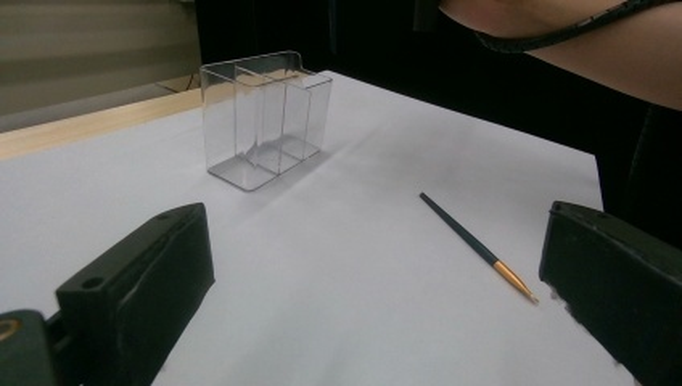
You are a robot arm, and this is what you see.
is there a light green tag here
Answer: No
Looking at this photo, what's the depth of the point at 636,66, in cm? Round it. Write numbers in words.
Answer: Twenty-nine centimetres
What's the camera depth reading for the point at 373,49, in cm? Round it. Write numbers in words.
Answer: One hundred four centimetres
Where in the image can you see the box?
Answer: 266,116
